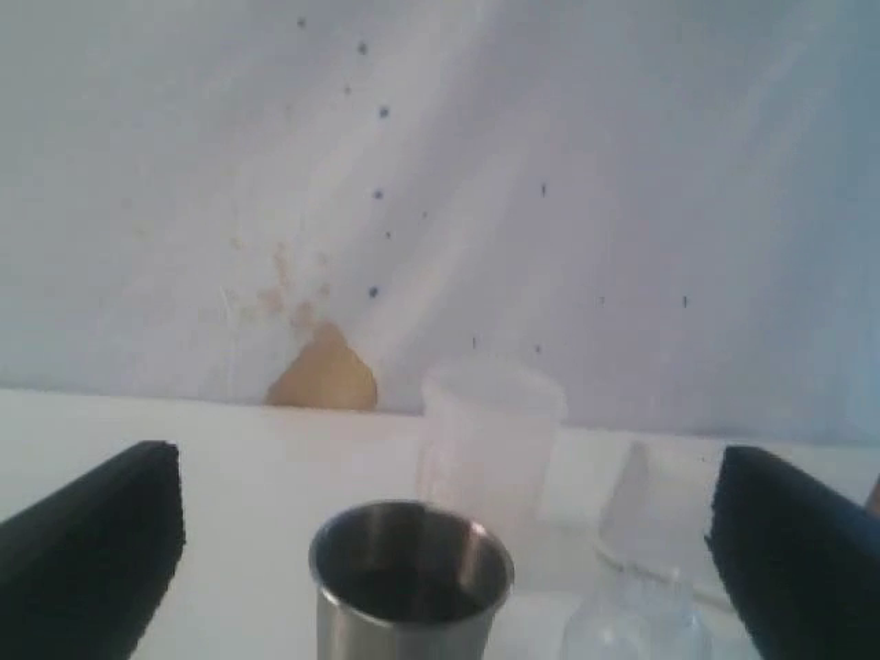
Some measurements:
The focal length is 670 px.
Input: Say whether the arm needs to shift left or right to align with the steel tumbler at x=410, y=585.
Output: left
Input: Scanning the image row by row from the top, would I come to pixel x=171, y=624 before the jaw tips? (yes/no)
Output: no
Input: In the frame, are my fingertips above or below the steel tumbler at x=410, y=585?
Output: above
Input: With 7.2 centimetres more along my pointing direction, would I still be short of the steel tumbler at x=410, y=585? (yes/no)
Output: yes
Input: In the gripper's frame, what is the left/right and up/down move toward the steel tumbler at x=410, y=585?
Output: left 1.5 centimetres, down 17.0 centimetres
